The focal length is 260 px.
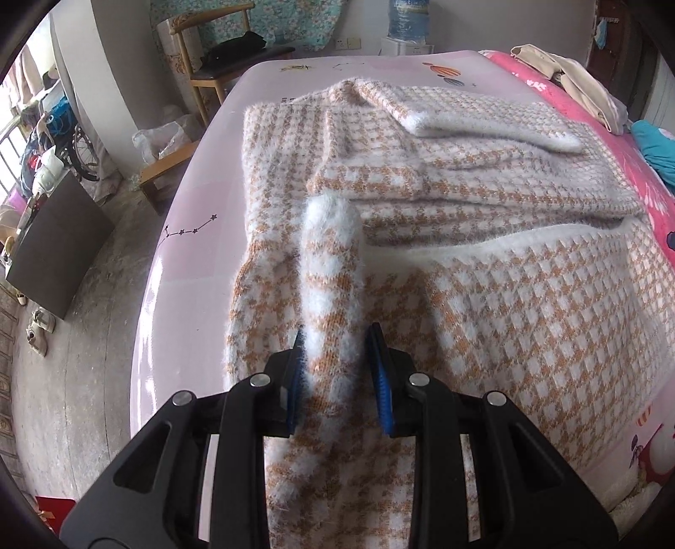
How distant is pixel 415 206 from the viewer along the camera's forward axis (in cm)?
15.0

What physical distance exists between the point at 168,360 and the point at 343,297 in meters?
0.128

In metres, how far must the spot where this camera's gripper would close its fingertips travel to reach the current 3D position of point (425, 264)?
0.058

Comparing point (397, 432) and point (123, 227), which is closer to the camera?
point (397, 432)

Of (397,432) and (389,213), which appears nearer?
(397,432)

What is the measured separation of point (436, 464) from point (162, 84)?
5.828 feet

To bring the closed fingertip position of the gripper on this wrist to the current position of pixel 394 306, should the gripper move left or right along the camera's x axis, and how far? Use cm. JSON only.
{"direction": "right", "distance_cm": 2.7}

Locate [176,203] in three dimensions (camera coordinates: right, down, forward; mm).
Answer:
(-154, -62, 205)

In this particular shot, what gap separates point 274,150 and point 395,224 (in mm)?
120

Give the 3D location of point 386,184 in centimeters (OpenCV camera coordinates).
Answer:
(2.8, -5.1, 14.7)

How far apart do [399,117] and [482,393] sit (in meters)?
0.206

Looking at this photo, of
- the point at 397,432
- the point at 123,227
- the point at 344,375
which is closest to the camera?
the point at 397,432

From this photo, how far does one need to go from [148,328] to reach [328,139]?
19.7 centimetres

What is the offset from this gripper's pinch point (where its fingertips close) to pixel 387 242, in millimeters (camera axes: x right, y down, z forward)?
(28, -51, 19)

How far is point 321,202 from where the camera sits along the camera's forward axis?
11.8cm

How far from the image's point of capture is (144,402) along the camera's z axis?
12.2 centimetres

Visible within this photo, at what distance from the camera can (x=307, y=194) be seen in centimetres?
15.7

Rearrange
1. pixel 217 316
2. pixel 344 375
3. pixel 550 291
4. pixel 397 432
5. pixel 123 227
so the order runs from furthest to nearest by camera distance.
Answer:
pixel 123 227 > pixel 217 316 > pixel 550 291 > pixel 344 375 > pixel 397 432

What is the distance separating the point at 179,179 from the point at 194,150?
17.9 centimetres

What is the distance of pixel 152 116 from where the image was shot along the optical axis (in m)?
0.963

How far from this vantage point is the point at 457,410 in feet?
0.219

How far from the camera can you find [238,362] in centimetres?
11.2

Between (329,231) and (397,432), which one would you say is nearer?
(397,432)

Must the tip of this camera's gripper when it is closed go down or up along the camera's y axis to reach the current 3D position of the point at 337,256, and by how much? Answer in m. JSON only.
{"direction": "up", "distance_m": 0.040}

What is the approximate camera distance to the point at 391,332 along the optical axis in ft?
0.390

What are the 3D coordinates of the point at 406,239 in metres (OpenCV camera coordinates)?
(0.039, -0.018, 0.149)

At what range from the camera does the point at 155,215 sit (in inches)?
35.00
